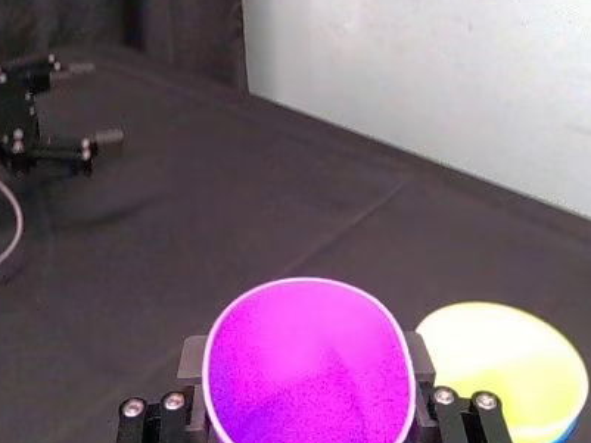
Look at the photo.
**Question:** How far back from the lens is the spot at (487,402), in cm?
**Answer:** About 15.8 cm.

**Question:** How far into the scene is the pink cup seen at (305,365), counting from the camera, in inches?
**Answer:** About 7.5 in.

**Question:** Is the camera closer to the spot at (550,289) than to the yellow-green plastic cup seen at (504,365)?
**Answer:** Nope.

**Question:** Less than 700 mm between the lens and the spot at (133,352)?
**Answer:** Yep.

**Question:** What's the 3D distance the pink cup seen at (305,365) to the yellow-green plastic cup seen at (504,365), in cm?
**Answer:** About 8.9 cm.

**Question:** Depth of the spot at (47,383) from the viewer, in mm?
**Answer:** About 328 mm.

